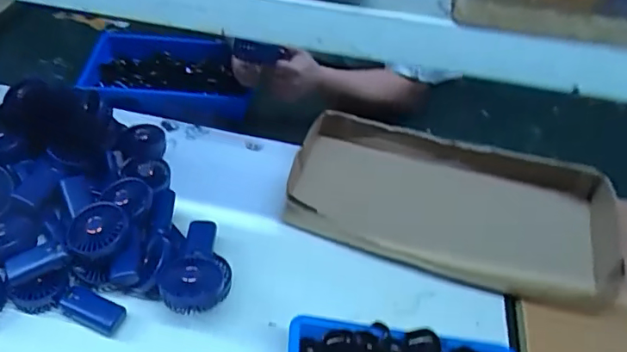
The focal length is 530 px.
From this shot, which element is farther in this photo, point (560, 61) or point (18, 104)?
point (18, 104)

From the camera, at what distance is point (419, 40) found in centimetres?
45.5

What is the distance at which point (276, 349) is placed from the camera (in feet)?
2.329

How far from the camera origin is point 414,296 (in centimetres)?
88.0

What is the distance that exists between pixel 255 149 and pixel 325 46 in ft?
2.205

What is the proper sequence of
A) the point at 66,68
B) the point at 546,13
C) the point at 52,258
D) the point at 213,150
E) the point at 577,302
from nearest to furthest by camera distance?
the point at 546,13 < the point at 52,258 < the point at 577,302 < the point at 213,150 < the point at 66,68

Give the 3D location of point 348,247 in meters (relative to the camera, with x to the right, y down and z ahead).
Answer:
(0.055, 0.123, 0.908)

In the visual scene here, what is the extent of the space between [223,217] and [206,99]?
0.337 metres

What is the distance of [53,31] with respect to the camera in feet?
4.573

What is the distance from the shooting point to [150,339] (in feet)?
2.348

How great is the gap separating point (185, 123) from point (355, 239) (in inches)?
17.91

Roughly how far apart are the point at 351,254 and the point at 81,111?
55.1 cm

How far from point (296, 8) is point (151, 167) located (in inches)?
22.19

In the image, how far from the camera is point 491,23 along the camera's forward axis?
43.5 cm

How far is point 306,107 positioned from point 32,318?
27.33 inches

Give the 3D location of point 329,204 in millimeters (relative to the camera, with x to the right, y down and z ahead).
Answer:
(24, 53, 966)

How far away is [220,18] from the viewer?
46.1 cm

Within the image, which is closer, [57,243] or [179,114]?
[57,243]

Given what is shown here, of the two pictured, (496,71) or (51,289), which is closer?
(496,71)

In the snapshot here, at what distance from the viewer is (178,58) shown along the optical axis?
1.307 m

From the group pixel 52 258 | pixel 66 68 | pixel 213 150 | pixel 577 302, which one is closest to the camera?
pixel 52 258

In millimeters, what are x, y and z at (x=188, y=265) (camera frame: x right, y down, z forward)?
(-178, 127, 719)

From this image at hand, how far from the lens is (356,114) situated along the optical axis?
112.3 cm
